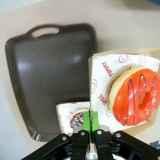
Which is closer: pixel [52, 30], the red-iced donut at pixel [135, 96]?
the red-iced donut at pixel [135, 96]
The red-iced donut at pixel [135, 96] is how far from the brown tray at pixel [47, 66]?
28.1 cm
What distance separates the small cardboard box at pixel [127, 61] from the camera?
13.8 cm
